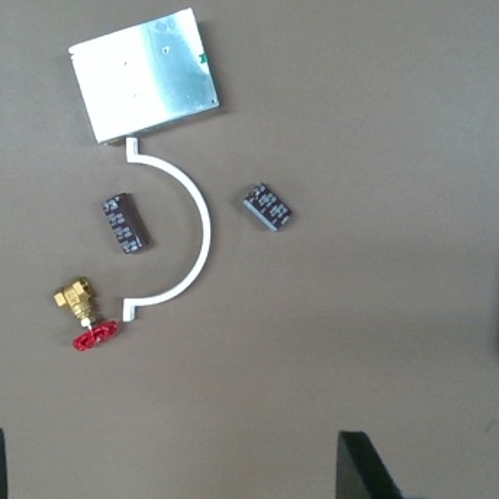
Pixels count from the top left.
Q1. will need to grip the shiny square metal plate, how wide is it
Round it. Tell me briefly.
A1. About 13 cm.

